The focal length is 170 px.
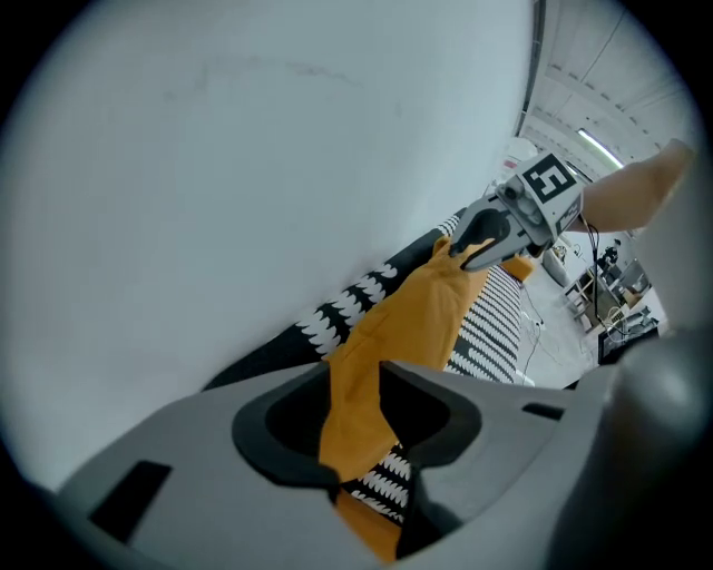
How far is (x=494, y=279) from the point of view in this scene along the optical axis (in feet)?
2.967

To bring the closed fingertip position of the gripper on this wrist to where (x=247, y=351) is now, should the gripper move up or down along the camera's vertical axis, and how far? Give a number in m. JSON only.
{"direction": "down", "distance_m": 0.050}

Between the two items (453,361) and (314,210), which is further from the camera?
(453,361)

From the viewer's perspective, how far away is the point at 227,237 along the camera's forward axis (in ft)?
0.385

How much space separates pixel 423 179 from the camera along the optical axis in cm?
31.2

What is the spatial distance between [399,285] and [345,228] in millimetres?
202

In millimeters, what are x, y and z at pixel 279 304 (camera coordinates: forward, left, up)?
(216, 101, -32)

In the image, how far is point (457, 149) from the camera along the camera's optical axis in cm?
34.7

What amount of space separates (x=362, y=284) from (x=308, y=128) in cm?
27.1

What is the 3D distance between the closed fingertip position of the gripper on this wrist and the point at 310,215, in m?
0.148

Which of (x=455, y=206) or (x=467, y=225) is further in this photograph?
(x=455, y=206)

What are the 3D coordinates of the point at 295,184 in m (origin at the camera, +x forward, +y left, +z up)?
(0.135, 0.052, 0.087)

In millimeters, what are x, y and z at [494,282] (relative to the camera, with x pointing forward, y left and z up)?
(886, -886, -8)

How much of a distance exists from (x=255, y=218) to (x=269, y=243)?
0.030 meters

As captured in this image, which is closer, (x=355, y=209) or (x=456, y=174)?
(x=355, y=209)

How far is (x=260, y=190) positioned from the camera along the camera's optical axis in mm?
116

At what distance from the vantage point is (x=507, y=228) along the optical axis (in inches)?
7.21

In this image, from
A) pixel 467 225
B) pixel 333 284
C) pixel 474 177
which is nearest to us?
pixel 467 225

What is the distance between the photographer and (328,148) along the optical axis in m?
0.133

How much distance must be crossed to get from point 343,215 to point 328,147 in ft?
0.286

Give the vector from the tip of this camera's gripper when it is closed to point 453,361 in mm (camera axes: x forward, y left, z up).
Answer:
(390, -337, -224)

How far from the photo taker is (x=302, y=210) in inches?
6.28

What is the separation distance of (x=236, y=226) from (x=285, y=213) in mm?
47

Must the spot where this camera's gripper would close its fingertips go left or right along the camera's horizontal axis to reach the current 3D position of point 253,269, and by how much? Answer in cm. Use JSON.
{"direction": "left", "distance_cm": 11.0}

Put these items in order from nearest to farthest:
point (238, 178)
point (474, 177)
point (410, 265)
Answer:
point (238, 178), point (410, 265), point (474, 177)

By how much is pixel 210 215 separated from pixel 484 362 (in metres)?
0.808

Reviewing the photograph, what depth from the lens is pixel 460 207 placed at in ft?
2.762
